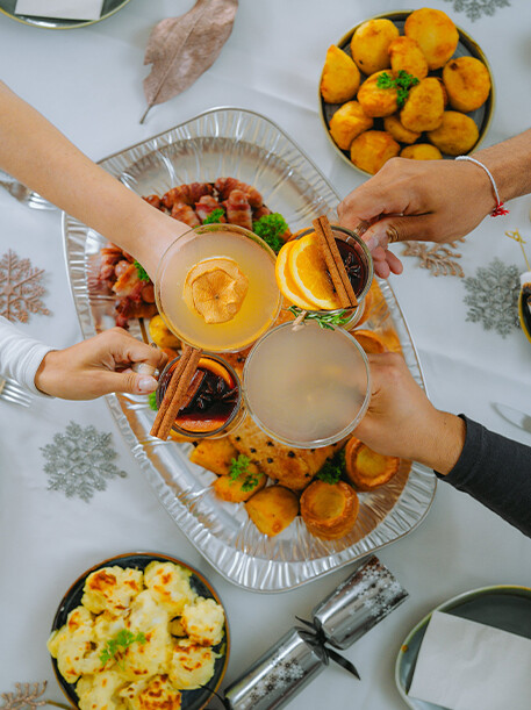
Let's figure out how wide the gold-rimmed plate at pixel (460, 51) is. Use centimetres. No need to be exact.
18

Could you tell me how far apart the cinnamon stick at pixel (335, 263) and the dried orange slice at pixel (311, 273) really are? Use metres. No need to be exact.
0.02

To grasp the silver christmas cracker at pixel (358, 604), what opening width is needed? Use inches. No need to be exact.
2

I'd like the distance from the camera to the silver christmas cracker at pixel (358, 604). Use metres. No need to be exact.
0.78

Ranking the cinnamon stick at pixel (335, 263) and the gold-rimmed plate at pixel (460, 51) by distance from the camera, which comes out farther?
gold-rimmed plate

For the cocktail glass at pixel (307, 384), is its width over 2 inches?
yep

